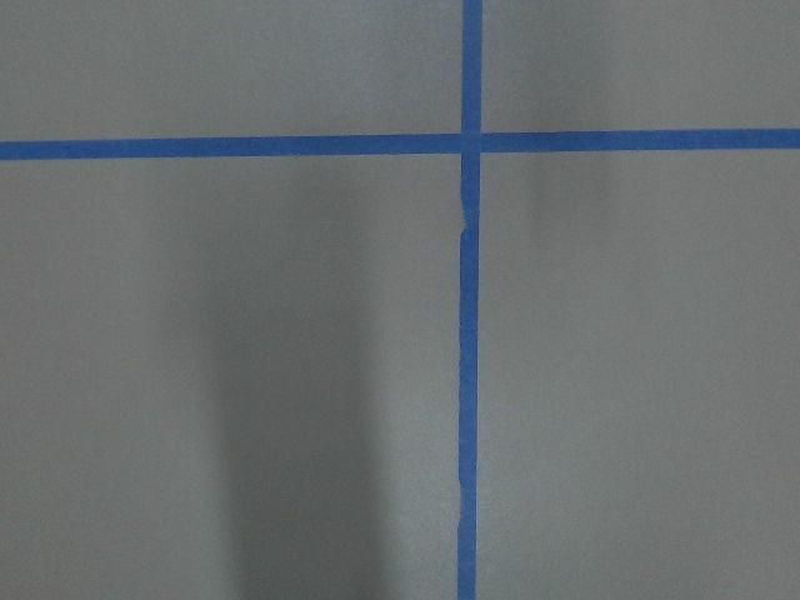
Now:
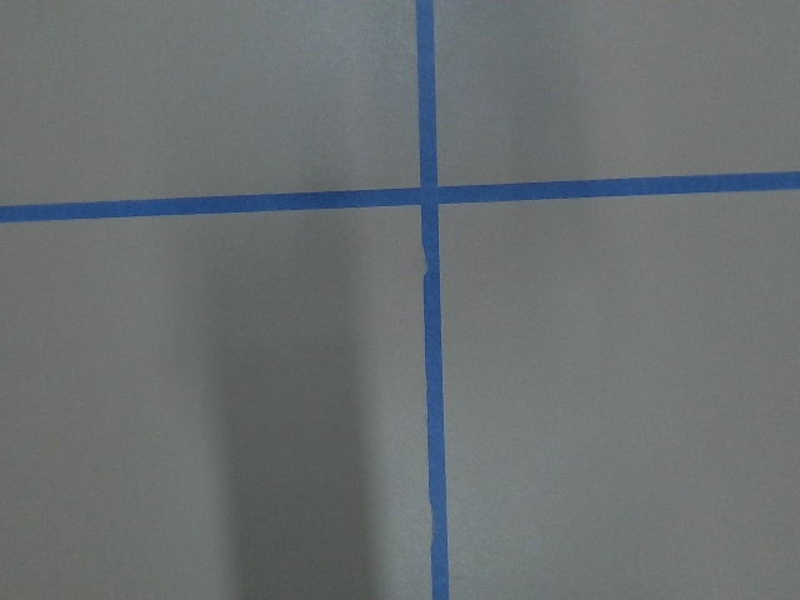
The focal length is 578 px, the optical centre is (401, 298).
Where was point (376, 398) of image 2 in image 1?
[404, 367]
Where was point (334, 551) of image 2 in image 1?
[353, 529]
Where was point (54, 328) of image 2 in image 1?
[46, 281]
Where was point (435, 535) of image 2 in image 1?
[463, 515]
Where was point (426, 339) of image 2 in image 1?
[461, 304]
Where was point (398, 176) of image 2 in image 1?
[436, 120]
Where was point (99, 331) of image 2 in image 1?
[96, 286]
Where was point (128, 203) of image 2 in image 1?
[128, 141]
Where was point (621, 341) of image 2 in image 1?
[676, 312]
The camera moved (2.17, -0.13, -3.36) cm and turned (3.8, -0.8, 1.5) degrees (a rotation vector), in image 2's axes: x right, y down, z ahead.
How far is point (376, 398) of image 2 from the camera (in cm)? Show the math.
In image 1: (404, 367)
Lens distortion: small
With the camera's turn undone = (404, 367) rotated by (-3.8, 0.8, -1.5) degrees = (414, 406)
Parallax in x = 414 - 376 = 38 px
Pixels from centre = 414 - 401 = 13 px
Depth = (focal length × move right - pixels from centre × move ahead) / parallax = (578 × 2.17 - 13 × (-3.36)) / 38 = (1254.26 - (-43.68)) / 38 = 1297.94 / 38 = 34.2 cm
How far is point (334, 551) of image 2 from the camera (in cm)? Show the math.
In image 1: (353, 529)
Lens distortion: small
With the camera's turn undone = (353, 529) rotated by (-3.8, 0.8, -1.5) degrees = (367, 576)
Parallax in x = 367 - 334 = 33 px
Pixels from centre = 367 - 401 = -34 px
Depth = (focal length × move right - pixels from centre × move ahead) / parallax = (578 × 2.17 - (-34) × (-3.36)) / 33 = (1254.26 - 114.24) / 33 = 1140.02 / 33 = 34.5 cm
